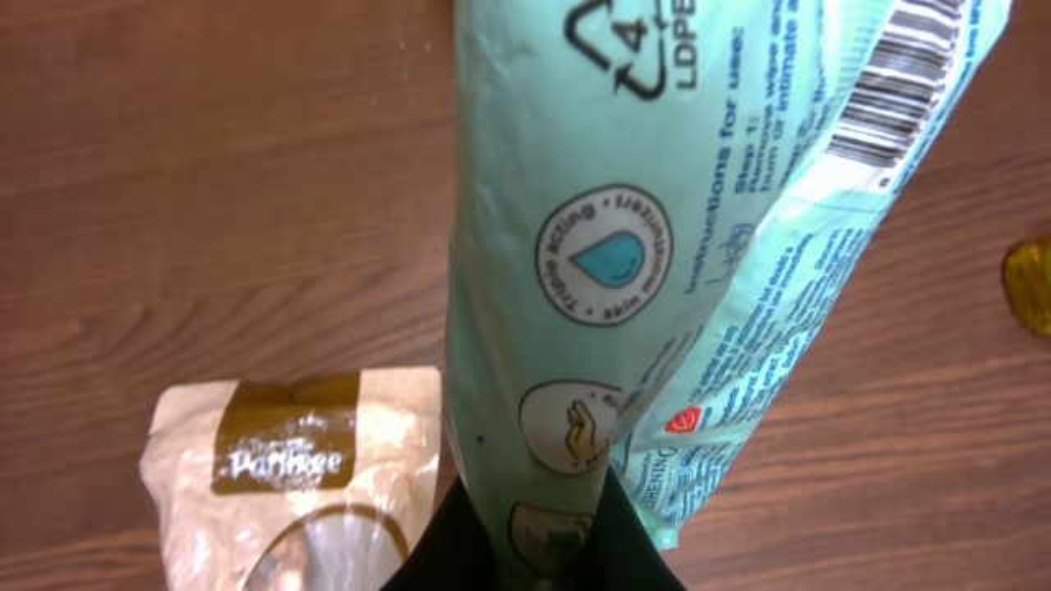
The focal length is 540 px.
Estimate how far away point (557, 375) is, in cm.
5.8
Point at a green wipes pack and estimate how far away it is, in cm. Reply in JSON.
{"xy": [698, 133], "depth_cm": 4.9}
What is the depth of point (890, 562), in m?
0.282
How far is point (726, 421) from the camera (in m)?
0.109
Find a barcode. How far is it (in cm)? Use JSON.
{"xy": [899, 87], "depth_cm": 9.2}
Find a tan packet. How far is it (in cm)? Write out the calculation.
Pixel: (289, 468)
Edge pixels: (143, 479), (434, 479)
Size in the image = 434 − 143 = 291 px
Physical size ≈ 14.5 cm
Distance from the camera = focal length × physical size ÷ size in the image = 540 × 14.5 ÷ 291 = 26.9 cm
